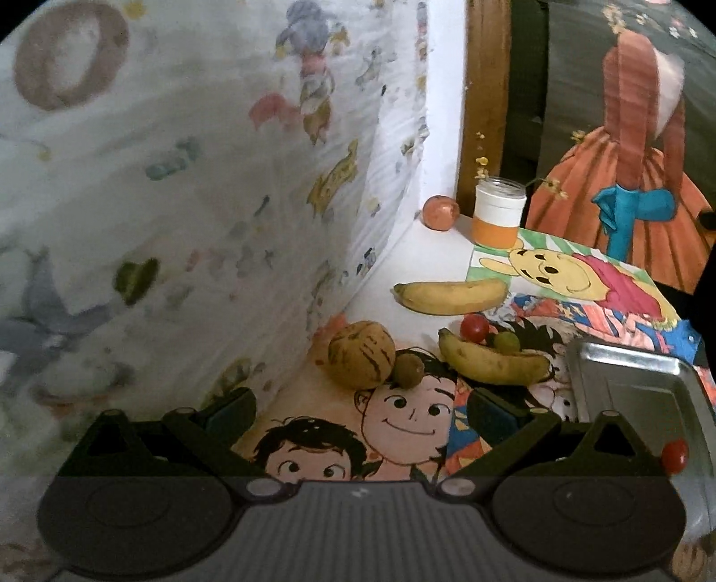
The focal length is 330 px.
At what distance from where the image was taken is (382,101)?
289mm

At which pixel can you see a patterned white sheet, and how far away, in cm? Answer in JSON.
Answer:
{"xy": [202, 202], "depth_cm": 10.8}

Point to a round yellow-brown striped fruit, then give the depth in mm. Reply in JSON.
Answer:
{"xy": [361, 361], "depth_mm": 242}

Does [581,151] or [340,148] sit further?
[581,151]

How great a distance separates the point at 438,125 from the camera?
20.85 inches

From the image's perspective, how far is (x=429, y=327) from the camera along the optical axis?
1.122 feet

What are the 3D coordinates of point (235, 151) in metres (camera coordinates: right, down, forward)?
(-0.050, -0.064, 0.116)

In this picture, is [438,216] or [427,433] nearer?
[427,433]

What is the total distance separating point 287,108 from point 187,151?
0.064 meters

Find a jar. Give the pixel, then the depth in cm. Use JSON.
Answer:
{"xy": [498, 218], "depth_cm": 47.8}

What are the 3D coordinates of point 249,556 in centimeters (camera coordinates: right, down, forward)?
(-1.8, 3.9, 4.0)

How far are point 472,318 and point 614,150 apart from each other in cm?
68.0

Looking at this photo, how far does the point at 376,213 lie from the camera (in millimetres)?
319

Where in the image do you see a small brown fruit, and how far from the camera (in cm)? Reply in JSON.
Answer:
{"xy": [408, 370], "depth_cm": 26.4}

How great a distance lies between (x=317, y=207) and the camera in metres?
0.192

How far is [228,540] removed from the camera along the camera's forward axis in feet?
0.140

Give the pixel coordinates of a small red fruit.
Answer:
(675, 455)

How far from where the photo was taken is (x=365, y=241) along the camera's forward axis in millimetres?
317

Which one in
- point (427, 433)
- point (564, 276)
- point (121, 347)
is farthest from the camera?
point (564, 276)

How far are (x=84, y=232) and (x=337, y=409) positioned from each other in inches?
8.57

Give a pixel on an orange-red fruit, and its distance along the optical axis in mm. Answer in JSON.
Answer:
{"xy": [441, 213], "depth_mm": 538}

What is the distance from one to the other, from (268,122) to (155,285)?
0.086m

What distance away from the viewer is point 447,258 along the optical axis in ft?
1.566
